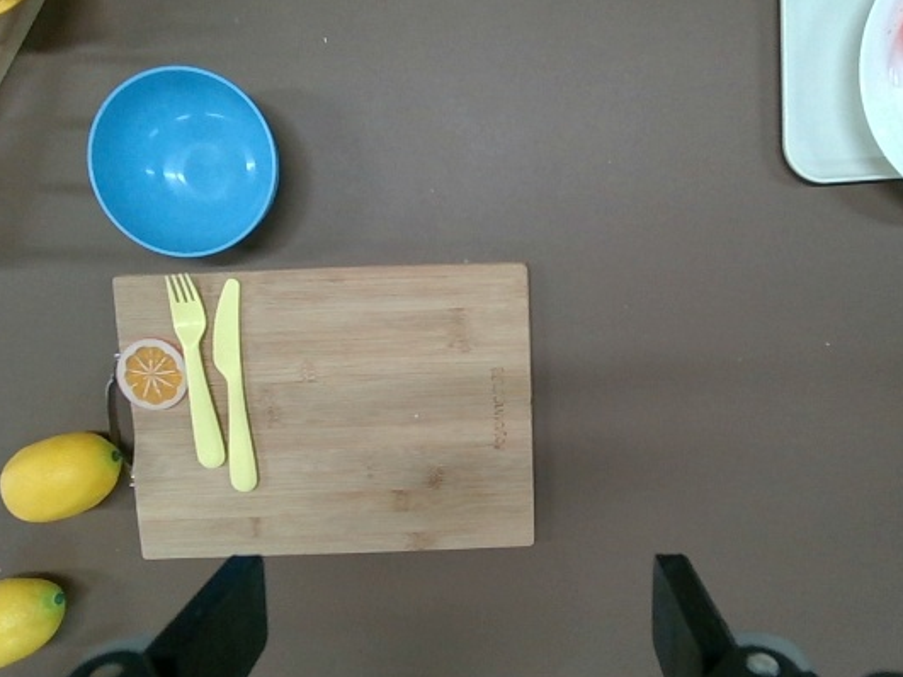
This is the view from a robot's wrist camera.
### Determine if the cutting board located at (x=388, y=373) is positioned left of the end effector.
yep

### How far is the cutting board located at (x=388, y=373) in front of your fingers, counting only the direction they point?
about 0.370 m

